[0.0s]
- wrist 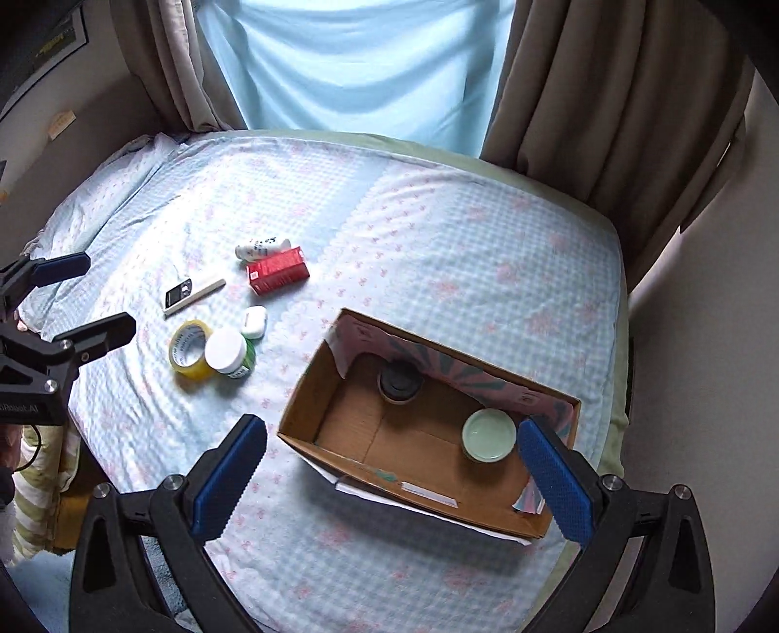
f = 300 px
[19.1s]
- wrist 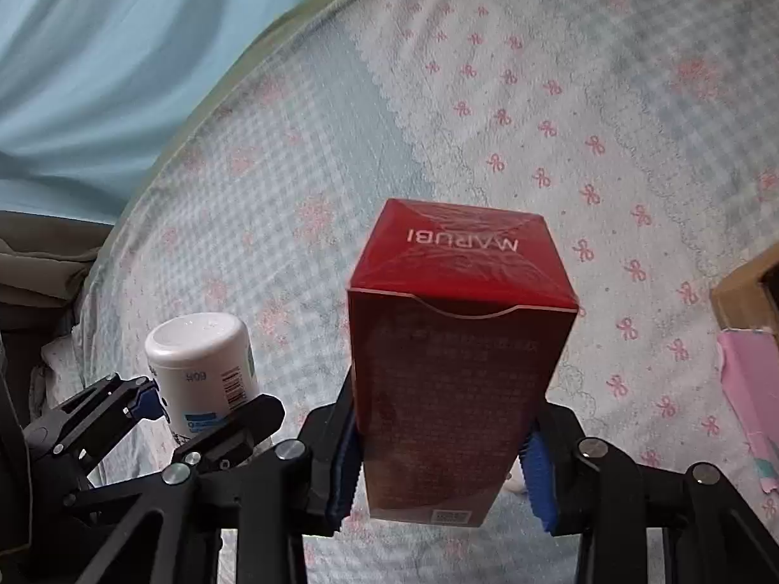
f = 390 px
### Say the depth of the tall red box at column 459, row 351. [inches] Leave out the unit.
2.9

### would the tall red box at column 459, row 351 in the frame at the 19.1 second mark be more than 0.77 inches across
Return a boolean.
True

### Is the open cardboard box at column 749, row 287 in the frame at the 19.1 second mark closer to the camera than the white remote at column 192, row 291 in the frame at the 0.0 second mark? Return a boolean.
True

